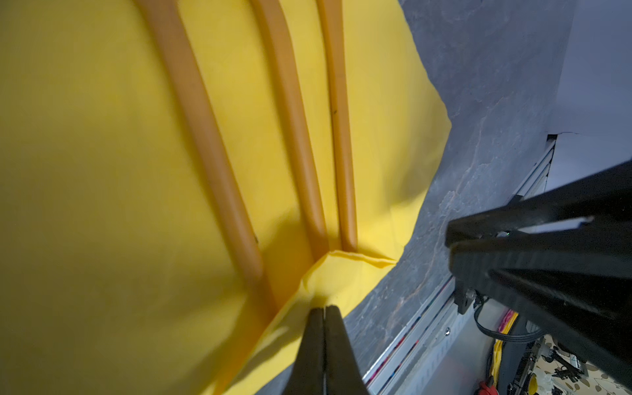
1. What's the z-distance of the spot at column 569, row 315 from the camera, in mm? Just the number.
89
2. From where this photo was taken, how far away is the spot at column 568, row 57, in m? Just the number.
0.362
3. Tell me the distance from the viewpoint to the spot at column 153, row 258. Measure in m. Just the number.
0.066
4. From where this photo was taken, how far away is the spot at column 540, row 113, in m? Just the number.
0.319
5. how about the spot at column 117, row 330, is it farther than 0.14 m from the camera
No.
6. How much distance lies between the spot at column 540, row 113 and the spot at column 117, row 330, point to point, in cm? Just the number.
47.8
